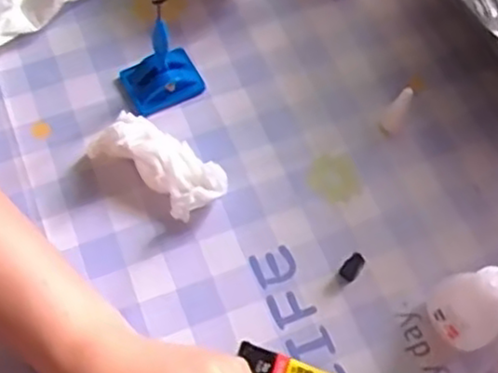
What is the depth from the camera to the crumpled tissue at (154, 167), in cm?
39.7
